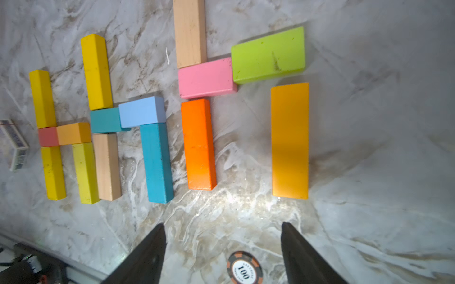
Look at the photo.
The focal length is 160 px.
<question>remaining end effector advance to the green block at pixel (x=269, y=57)? Roughly is fine. Say it as you would aloud.</question>
<answer>Four inches</answer>
<question>In the wrist camera image, what side-to-side and up-down translation aligns the tool tip with the green block at pixel (x=269, y=57)? Roughly is fine. Say it as you would aloud.</question>
<answer>One inch right; three inches up</answer>
<question>How far are the tips of the gripper jaws from the yellow-orange block at pixel (x=289, y=96)? Roughly is fine. Say it as you would aloud.</question>
<answer>Four inches</answer>
